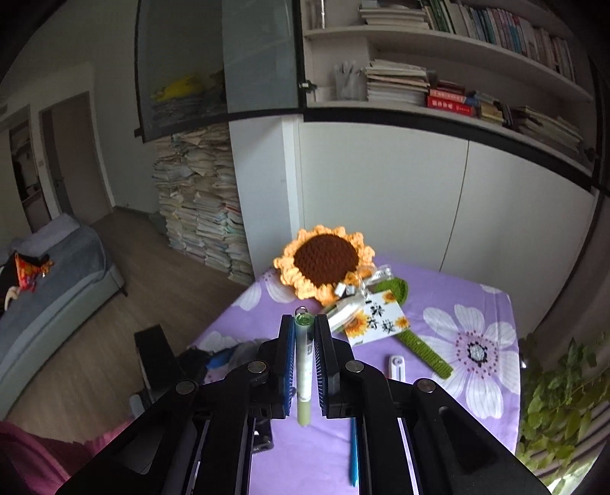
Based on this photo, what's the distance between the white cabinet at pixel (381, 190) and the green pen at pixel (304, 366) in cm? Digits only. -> 64.6
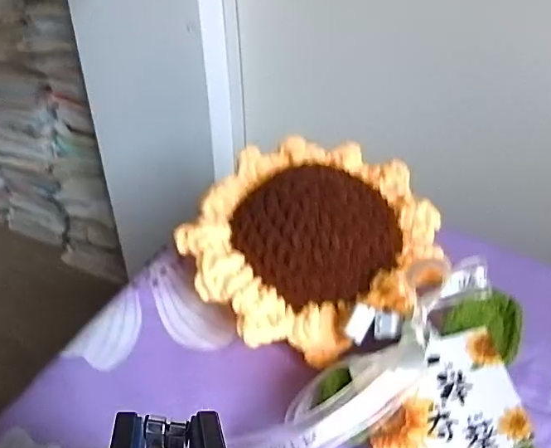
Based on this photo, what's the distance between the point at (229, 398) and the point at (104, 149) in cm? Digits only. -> 62.3
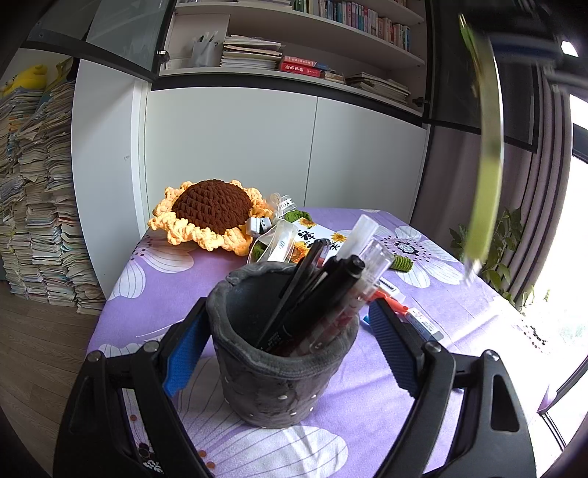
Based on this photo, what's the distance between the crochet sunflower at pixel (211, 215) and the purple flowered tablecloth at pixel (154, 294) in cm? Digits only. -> 13.2
